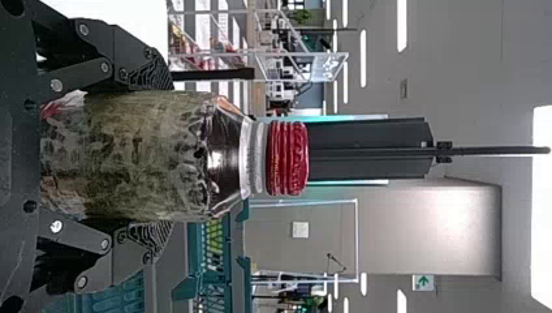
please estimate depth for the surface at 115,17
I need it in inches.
Its depth is about 22.2 inches.
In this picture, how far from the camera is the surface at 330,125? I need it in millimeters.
About 1611 millimeters from the camera.
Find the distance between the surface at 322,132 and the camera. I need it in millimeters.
Depth: 1588 millimeters.
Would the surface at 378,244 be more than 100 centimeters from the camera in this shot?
yes
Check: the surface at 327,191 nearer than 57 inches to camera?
no
